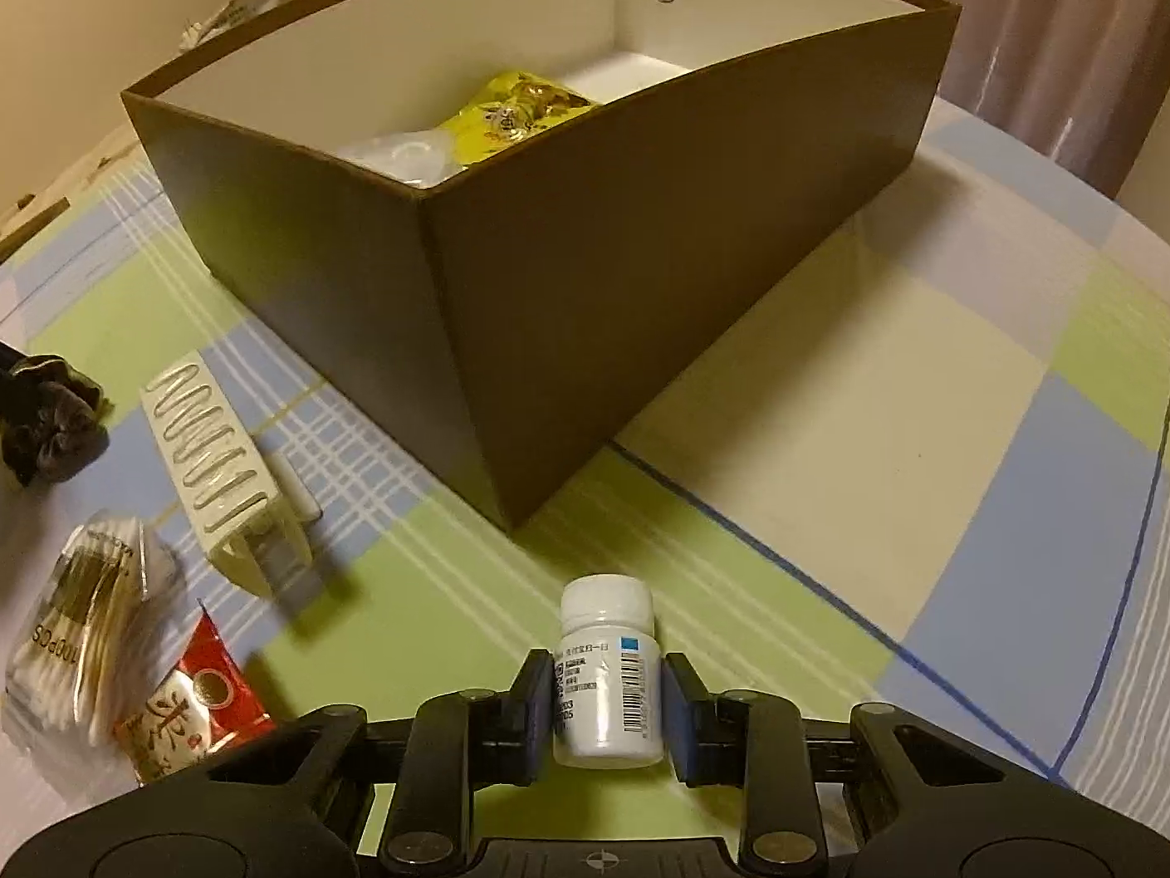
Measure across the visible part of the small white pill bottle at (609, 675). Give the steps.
Real size ~ 4.4 cm
Opposite edges: (609, 574), (609, 769)
Apparent size = 769 - 574 = 195 px
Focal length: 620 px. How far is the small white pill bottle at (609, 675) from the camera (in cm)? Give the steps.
Depth = focal length * real size / apparent size = 620 * 4.4 / 195 = 14.0 cm
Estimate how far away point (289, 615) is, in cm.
17.7
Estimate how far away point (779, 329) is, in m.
0.232
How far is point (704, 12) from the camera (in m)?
0.304
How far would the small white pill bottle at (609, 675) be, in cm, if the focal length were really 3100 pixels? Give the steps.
Depth = focal length * real size / apparent size = 3100 * 4.4 / 195 = 69.9 cm
